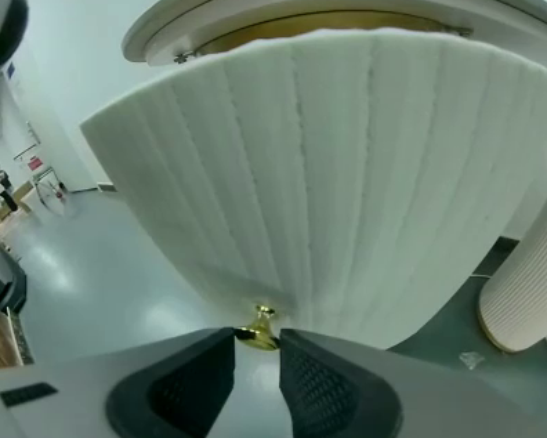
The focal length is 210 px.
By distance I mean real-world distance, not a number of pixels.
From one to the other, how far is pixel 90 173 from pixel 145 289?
1.88m

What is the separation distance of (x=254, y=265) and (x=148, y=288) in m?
1.10

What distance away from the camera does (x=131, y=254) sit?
1.12 m

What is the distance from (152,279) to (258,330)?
1.10 m

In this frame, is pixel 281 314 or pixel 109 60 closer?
pixel 281 314

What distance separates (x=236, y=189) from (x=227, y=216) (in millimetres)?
15

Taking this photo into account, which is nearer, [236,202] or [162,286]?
[236,202]

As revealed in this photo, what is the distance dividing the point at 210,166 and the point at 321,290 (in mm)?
81

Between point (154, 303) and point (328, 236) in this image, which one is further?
point (154, 303)

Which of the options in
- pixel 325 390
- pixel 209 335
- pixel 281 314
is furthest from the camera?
pixel 281 314

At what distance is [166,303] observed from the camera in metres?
0.87

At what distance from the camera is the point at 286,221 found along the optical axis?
8.8 cm

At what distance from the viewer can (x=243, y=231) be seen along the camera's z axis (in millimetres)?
94

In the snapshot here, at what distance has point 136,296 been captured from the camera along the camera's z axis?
2.996 ft

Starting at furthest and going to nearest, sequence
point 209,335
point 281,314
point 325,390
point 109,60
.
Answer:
point 109,60
point 281,314
point 209,335
point 325,390

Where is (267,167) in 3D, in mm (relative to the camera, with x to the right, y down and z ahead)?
(-2, -19, 75)

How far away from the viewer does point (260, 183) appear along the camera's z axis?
79mm

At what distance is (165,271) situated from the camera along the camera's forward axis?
998 mm

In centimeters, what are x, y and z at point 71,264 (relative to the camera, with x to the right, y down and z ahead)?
(-152.5, 32.6, 116.1)

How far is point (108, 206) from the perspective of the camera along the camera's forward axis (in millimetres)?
1635

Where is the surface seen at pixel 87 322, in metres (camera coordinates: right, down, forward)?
(-1.014, 0.557, 0.819)

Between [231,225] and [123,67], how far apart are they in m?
1.34

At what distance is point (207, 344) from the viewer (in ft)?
0.27
